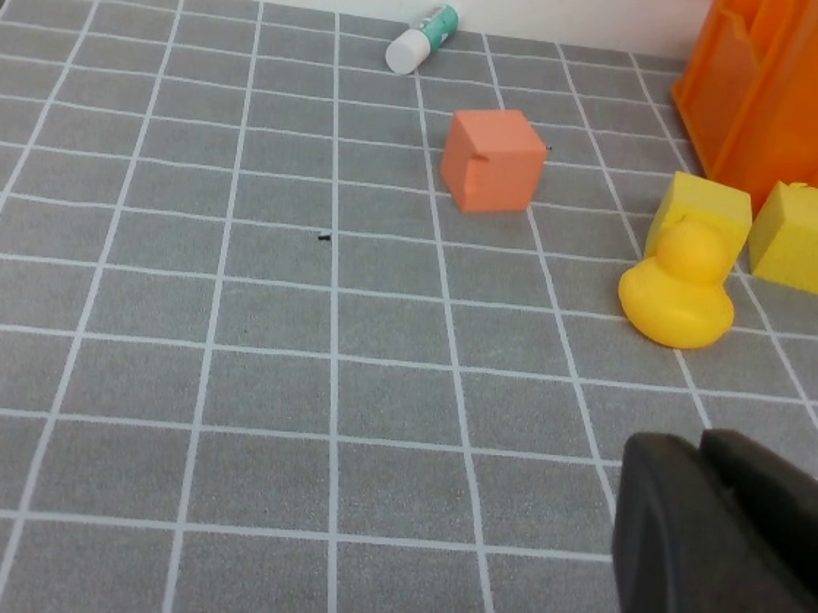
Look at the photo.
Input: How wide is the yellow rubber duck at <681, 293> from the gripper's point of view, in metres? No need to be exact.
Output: 0.05 m
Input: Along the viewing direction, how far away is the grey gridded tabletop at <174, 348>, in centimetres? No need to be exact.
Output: 35 cm
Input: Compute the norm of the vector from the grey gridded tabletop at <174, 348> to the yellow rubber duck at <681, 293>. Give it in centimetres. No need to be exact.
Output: 21 cm
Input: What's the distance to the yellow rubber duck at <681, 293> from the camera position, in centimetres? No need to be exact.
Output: 38 cm
